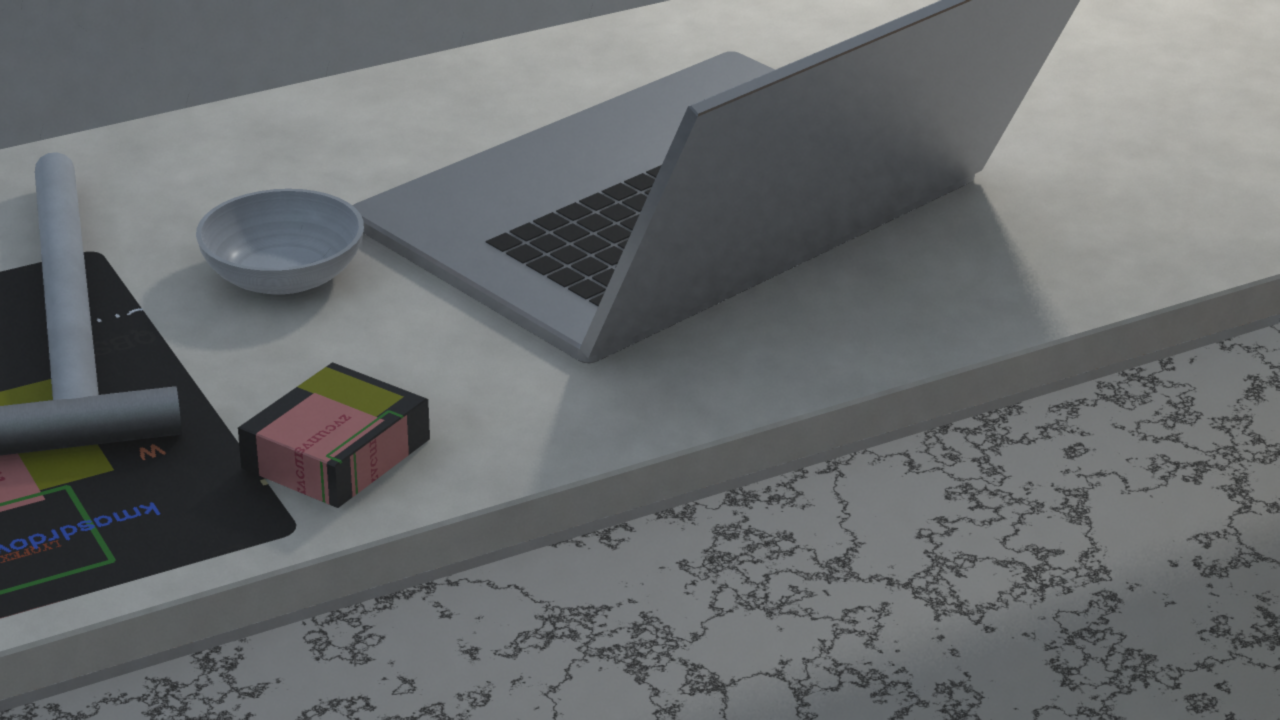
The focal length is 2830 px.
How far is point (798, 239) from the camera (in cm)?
169.3
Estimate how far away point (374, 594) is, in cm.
247.2
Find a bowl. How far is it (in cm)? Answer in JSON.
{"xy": [280, 239], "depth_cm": 173.5}
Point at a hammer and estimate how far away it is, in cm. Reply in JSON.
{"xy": [74, 344], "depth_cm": 159.5}
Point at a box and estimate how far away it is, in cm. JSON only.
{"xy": [334, 434], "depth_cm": 151.3}
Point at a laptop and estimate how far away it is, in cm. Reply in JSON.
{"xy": [720, 174], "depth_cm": 154.1}
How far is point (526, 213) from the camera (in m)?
1.753
